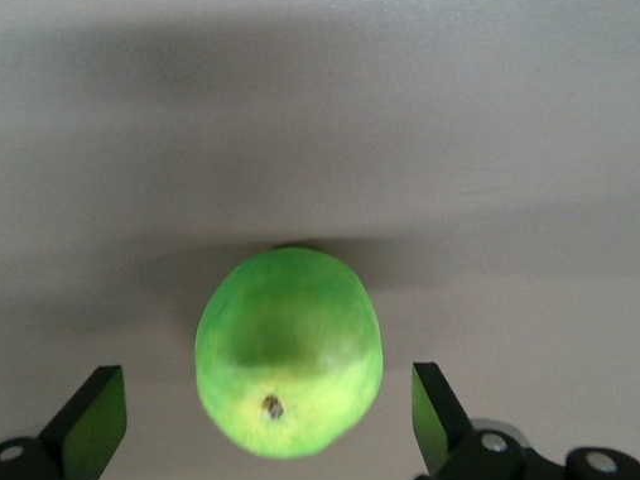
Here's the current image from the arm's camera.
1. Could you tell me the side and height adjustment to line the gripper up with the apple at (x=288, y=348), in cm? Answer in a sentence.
Centering the claw on the apple at (x=288, y=348) means moving it 0.6 cm to the right and 0.0 cm up.
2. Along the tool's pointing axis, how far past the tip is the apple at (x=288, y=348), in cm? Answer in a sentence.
Moving straight along its axis, the tool tip reaches the level of the apple at (x=288, y=348) after 2.0 cm.
